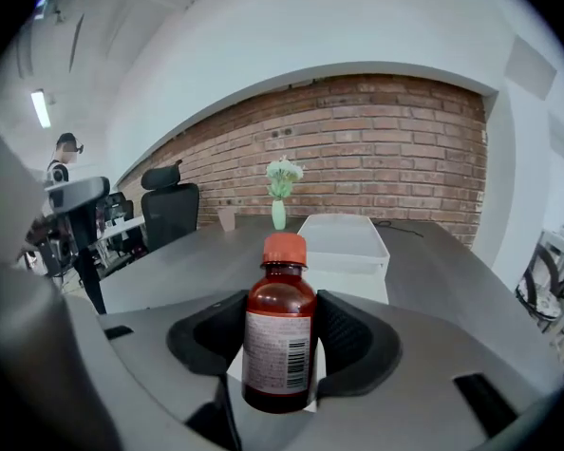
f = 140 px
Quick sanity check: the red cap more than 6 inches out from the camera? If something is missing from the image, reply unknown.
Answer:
no
